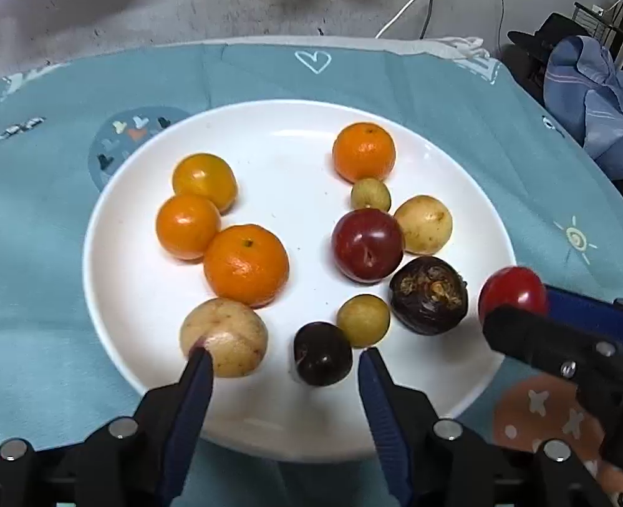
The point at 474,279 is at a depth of two hundred twenty-eight millimetres.
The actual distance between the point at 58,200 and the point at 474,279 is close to two hundred ninety millimetres.
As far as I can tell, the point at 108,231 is one hundred ninety-nine millimetres from the camera.
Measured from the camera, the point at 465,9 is eight hundred eighty-seven millimetres away.
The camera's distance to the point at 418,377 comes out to one hundred ninety-two millimetres.
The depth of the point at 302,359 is one hundred seventy-two millimetres.
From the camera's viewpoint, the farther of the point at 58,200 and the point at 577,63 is the point at 577,63.
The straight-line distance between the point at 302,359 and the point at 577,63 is one thousand eighty-three millimetres.
